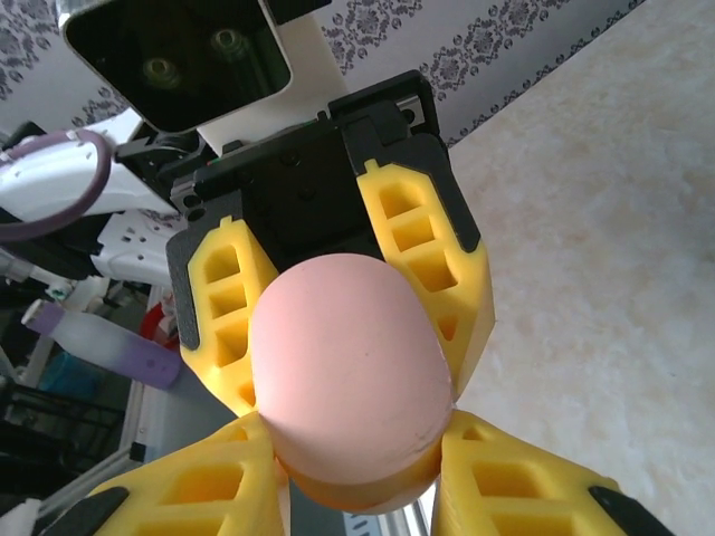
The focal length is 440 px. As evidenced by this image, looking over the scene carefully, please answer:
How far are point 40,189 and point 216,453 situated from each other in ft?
1.122

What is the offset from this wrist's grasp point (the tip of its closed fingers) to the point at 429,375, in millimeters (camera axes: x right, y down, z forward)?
(13, -15, -8)

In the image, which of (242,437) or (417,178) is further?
(417,178)

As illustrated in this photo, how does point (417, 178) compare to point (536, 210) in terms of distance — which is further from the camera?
point (536, 210)

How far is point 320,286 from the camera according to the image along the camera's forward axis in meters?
0.100

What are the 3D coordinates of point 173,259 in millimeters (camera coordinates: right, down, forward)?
(-54, -4, 128)

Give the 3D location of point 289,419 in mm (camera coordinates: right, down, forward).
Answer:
(-13, 27, 82)

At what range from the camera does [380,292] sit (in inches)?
3.88

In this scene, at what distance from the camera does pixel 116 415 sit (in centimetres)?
251.5

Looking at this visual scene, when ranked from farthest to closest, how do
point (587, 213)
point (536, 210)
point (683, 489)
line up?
point (536, 210) → point (587, 213) → point (683, 489)

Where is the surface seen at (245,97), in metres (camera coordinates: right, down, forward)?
(-0.030, -0.047, 0.118)

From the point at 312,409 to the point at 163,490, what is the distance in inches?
1.09

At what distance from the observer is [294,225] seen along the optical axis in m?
0.162

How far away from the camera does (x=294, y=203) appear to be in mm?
155

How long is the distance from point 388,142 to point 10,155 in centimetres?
35.9

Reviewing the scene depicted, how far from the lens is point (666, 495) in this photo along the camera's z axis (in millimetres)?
312

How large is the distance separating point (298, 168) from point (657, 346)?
1.188 ft

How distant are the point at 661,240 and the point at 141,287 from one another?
1238 mm

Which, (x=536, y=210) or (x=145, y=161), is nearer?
(x=145, y=161)

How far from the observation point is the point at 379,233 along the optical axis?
118 mm

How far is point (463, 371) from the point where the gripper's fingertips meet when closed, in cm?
3.0

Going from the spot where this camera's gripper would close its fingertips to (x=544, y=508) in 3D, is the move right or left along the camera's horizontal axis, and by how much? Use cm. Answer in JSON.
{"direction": "right", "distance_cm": 2.4}

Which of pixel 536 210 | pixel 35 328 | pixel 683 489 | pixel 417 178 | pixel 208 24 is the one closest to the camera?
pixel 208 24

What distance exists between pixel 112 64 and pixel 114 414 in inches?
114.18

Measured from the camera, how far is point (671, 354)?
355mm

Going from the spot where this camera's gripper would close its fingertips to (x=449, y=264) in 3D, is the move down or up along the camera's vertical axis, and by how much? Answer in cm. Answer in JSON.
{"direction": "up", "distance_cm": 3.8}

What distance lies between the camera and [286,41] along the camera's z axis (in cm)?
13.3
